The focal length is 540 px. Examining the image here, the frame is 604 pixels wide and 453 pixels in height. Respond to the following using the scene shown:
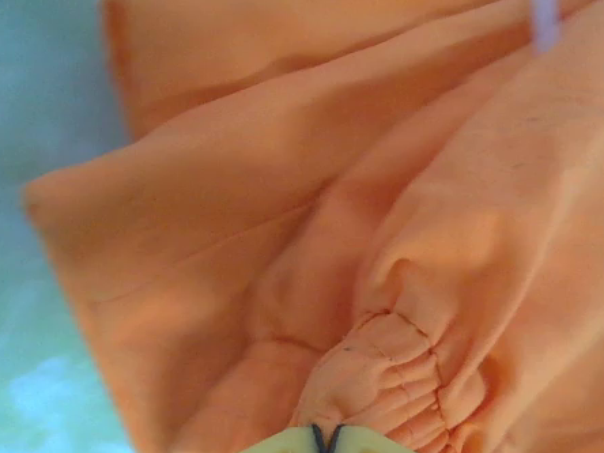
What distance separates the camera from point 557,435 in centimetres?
18.3

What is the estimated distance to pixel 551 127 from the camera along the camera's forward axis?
164 millimetres

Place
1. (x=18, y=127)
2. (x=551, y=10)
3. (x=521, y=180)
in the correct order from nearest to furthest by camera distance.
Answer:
(x=18, y=127) < (x=521, y=180) < (x=551, y=10)

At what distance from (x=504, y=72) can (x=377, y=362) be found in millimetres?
107

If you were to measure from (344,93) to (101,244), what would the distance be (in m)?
0.08

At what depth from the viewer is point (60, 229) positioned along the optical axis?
130 mm

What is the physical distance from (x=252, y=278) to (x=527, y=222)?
0.08m

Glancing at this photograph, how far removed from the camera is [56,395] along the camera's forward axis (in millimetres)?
135

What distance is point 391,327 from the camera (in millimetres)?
134

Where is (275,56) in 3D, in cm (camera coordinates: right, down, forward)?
(-0.7, -4.7, 15.2)

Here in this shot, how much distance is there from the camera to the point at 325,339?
0.471 feet

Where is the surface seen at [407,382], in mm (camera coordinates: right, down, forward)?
(26, 39, 129)

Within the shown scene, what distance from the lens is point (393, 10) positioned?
6.51 inches

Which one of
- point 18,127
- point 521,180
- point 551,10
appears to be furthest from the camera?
point 551,10

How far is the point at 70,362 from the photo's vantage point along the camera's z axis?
0.447ft

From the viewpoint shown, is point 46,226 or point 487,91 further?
point 487,91

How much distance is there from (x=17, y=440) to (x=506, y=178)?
0.482 feet

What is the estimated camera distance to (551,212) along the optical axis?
15.4 cm

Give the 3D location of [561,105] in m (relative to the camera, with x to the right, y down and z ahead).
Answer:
(0.082, -0.038, 0.169)

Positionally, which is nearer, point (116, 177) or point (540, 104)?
point (116, 177)

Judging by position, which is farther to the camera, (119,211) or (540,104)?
(540,104)

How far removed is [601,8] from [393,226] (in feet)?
0.37

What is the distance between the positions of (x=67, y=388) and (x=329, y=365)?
6.9cm
